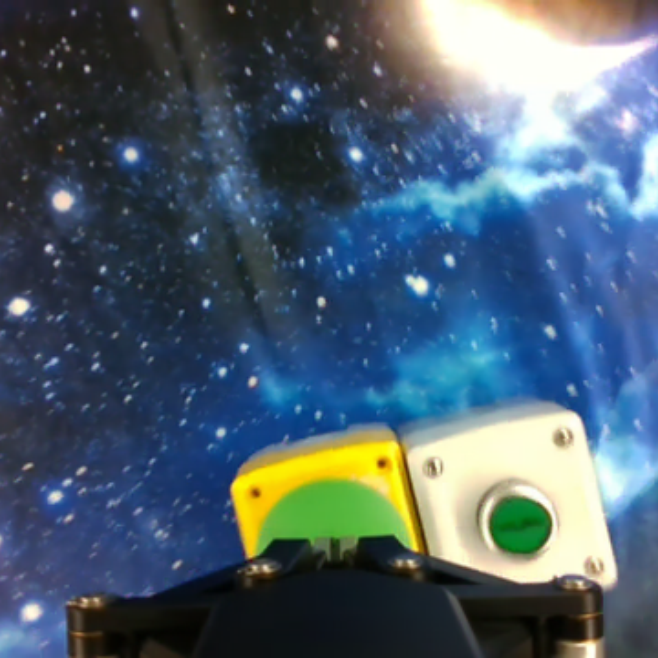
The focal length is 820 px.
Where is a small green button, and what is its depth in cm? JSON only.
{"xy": [521, 520], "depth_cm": 31.3}
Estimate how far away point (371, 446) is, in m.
0.336
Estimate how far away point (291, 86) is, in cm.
38.5
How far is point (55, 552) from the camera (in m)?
0.395
